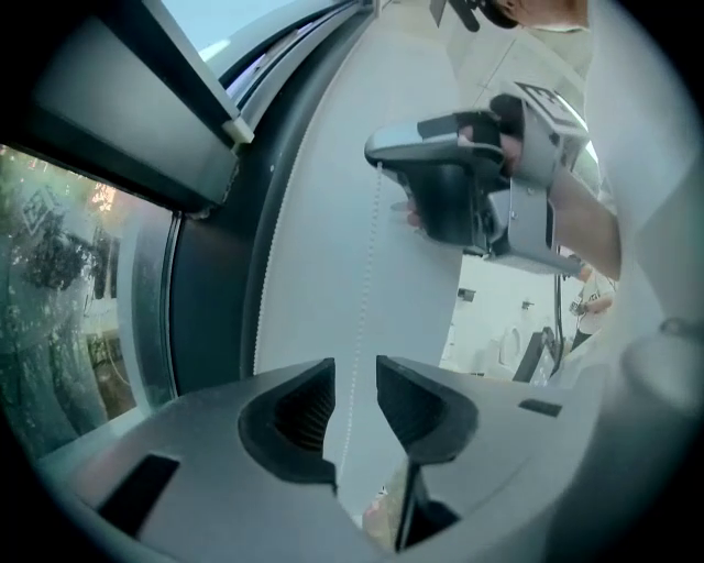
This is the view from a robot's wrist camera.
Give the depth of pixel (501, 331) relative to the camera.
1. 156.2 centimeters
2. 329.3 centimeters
1.
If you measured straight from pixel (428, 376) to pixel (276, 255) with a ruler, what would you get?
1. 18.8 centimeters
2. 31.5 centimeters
1.
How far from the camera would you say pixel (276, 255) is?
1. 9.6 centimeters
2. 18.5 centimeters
2.
